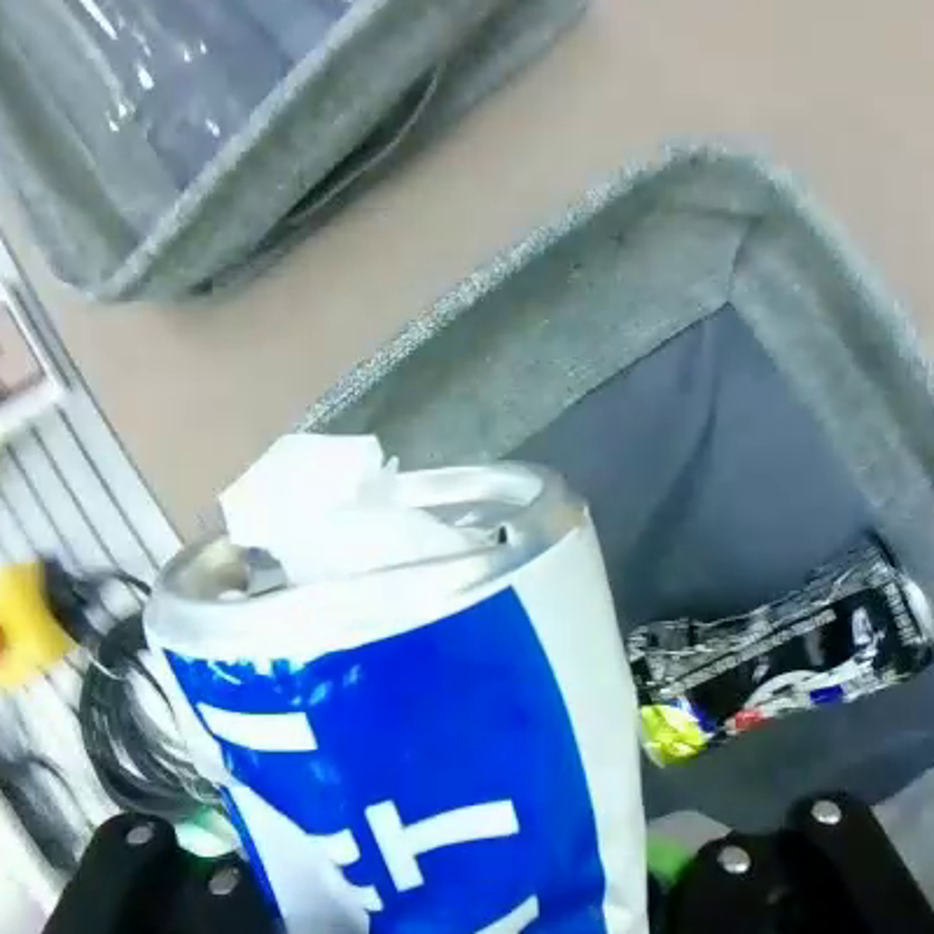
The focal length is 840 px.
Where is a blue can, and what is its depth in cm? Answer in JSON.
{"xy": [419, 722], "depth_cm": 8.3}
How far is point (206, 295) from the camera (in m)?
0.353
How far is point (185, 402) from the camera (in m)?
0.368
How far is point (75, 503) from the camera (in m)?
0.557
